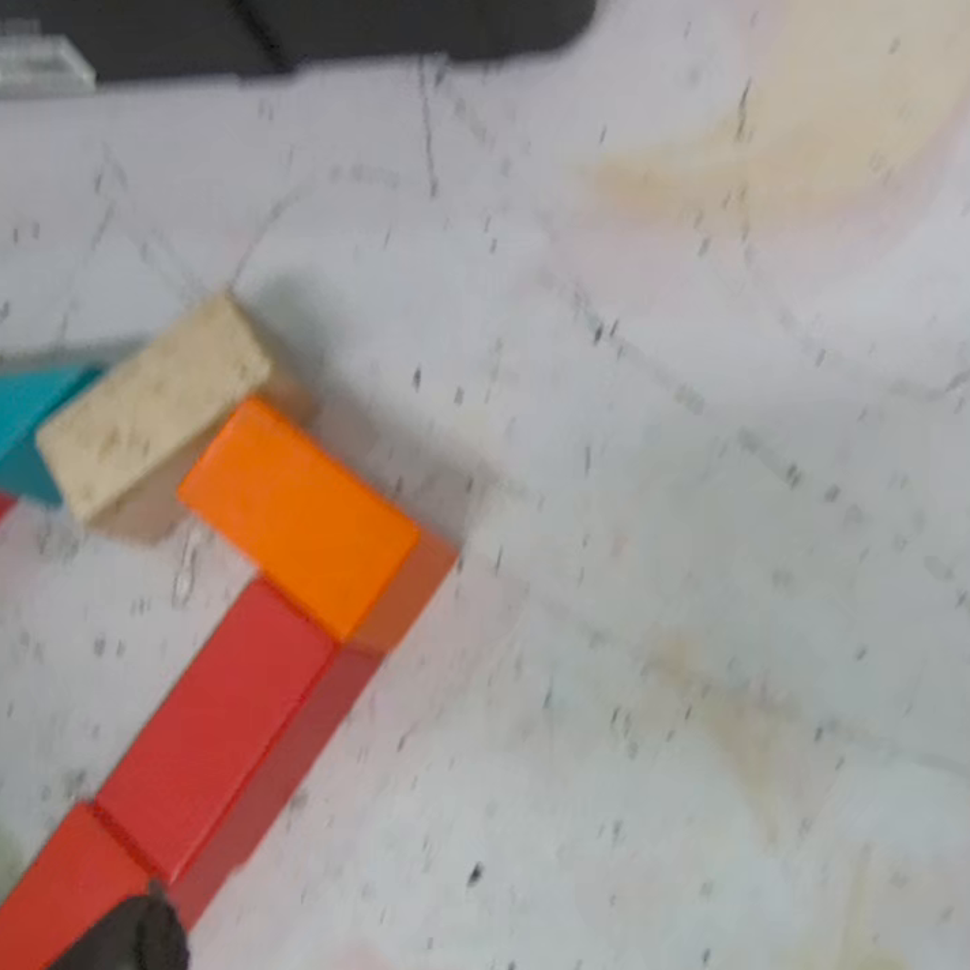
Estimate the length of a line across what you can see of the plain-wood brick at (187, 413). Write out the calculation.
True size ≈ 6.4 cm
Edges: (65, 508), (275, 347)
Size in pixels = √((275 - 65)² + (508 - 347)²) = 265 px
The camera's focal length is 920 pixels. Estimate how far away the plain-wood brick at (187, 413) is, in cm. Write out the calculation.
Depth = focal length × true size / size in pixels = 920 × 6.4 / 265 = 22.2 cm
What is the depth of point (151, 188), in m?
0.292
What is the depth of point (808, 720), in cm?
21.9
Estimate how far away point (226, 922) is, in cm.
22.2
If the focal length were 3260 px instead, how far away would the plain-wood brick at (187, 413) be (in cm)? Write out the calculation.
Depth = focal length × true size / size in pixels = 3260 × 6.4 / 265 = 78.7 cm
